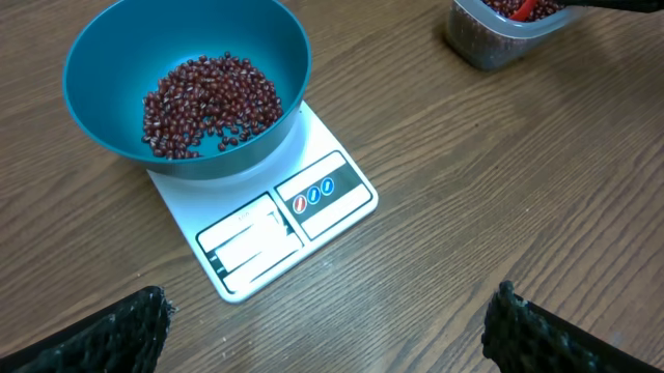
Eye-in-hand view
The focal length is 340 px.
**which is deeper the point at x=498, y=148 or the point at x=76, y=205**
The point at x=498, y=148

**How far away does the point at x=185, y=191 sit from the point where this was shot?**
About 27.7 centimetres

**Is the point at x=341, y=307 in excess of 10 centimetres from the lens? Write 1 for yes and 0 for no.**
1

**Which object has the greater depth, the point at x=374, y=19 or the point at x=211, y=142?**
The point at x=374, y=19

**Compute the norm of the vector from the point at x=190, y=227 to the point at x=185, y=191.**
About 3.2 centimetres

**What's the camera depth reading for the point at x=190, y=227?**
About 26.6 centimetres

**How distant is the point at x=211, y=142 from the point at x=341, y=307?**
About 17.2 centimetres

